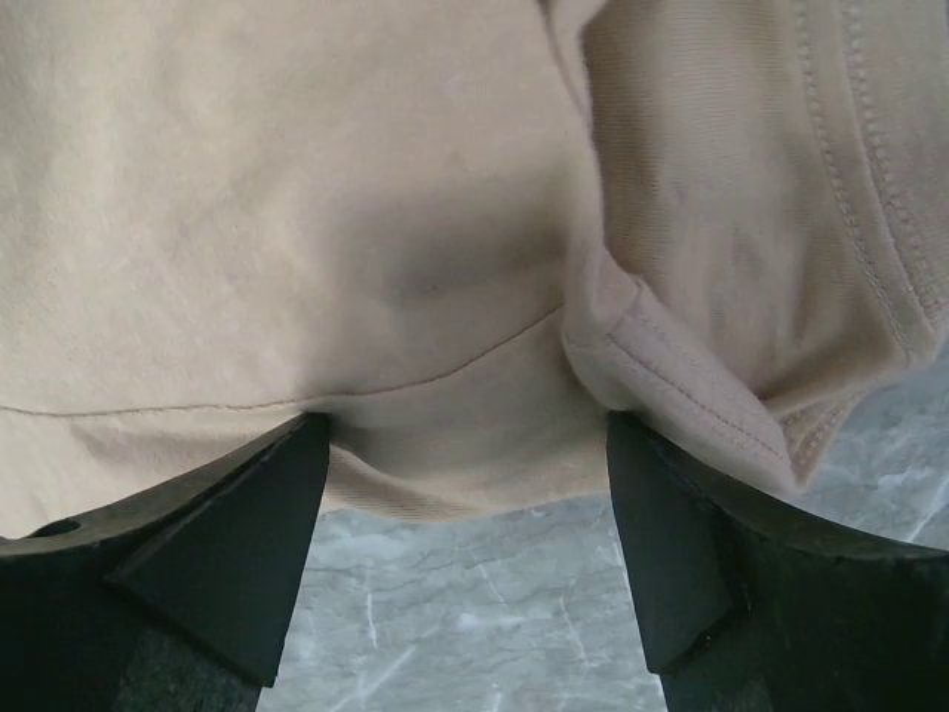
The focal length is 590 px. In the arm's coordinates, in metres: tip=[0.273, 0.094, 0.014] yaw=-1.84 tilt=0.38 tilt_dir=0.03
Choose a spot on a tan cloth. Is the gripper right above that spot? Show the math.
Tan cloth: at (393, 215)
Where the gripper would land: (465, 425)
Error right in the picture: about -0.014 m
Error up in the picture: about 0.054 m
Picture right, in the arm's axes = (cos(yaw), sin(yaw)) = (cos(-1.84), sin(-1.84)) = (-0.266, -0.964)
Picture up, in the arm's axes = (-sin(yaw), cos(yaw)) = (0.964, -0.266)
Move = error right * picture right + error up * picture up = -0.014 * (-0.266, -0.964) + 0.054 * (0.964, -0.266) = (0.056, -0.001) m
Target = tip + move = (0.273, 0.094) + (0.056, -0.001) = (0.329, 0.093) m
Distance to move = sqrt(0.056^2 + (-0.001)^2) = 0.056 m
Lined up (within 0.02 m)? 0.056 >= 0.02, so no
